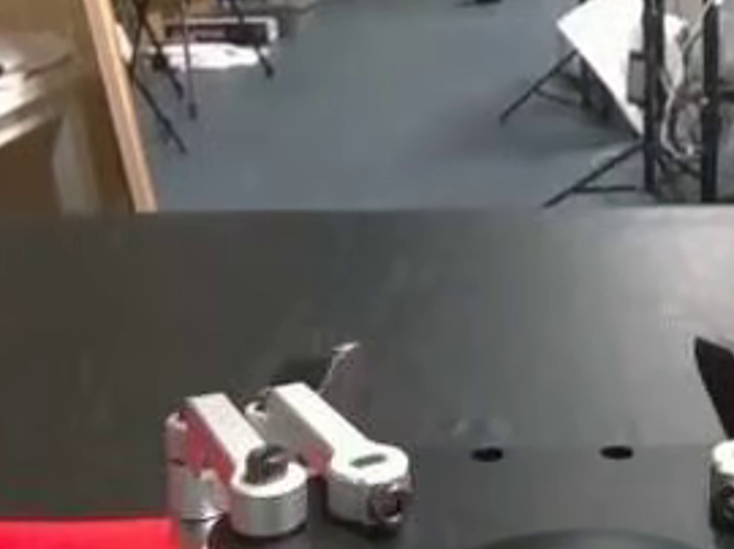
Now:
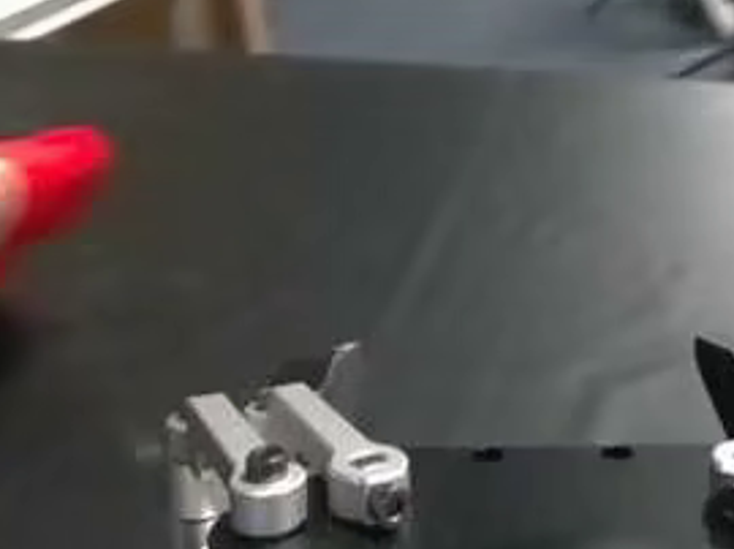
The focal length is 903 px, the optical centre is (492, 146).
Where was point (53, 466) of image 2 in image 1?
out of view
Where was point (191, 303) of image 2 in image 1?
out of view
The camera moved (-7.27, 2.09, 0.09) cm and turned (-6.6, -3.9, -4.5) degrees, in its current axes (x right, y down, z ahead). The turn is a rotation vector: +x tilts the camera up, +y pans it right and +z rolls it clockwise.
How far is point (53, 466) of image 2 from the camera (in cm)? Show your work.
In image 1: out of view, so can't triangulate
Depth: about 31.2 cm
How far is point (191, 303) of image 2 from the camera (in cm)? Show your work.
In image 1: out of view, so can't triangulate
Depth: about 40.0 cm
